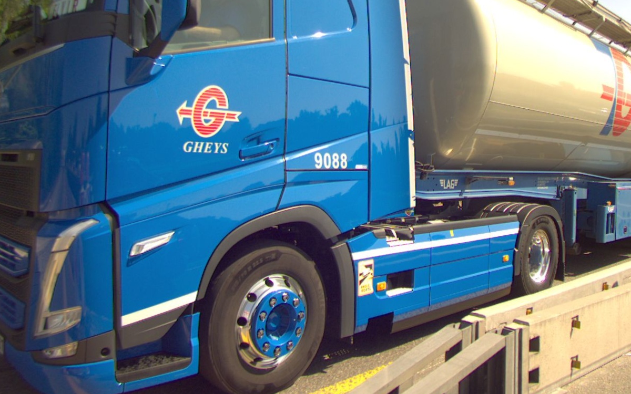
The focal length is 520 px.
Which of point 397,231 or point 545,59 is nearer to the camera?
point 397,231

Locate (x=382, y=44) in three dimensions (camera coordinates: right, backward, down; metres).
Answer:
(0.52, -3.99, -1.14)

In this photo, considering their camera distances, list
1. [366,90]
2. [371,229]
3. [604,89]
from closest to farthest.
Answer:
[366,90] < [371,229] < [604,89]

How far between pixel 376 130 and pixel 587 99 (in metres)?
4.19

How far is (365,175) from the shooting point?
3889mm

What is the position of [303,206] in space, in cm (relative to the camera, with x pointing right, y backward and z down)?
(-8, -348, 6)

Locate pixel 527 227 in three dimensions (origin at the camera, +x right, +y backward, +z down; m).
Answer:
(2.32, -5.65, 0.32)

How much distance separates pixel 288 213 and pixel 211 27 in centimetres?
120

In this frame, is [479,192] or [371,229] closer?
[371,229]

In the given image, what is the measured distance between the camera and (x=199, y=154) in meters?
2.99

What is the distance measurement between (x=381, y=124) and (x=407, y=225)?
3.65ft

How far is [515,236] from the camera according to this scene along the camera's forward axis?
5.49 metres

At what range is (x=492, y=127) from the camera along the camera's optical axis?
5460 mm

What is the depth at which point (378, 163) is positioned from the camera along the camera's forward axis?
157 inches

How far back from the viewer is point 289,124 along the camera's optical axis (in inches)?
132

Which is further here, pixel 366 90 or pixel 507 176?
pixel 507 176

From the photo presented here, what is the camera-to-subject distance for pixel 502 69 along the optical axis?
16.9 feet

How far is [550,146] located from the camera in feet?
21.9

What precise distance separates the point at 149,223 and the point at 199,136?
1.76 feet

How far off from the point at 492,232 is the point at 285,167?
108 inches

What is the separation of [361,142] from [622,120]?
573cm

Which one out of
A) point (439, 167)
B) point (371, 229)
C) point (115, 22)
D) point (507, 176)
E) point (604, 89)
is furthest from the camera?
point (604, 89)

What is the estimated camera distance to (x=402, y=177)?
420 cm
